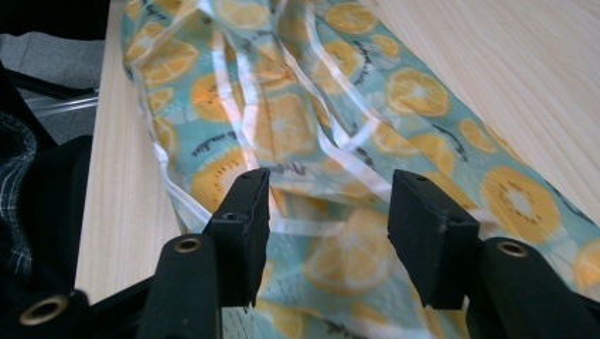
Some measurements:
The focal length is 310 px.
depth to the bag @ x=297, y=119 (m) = 0.199
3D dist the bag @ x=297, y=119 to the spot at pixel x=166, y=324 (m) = 0.163
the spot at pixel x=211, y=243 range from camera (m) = 0.068
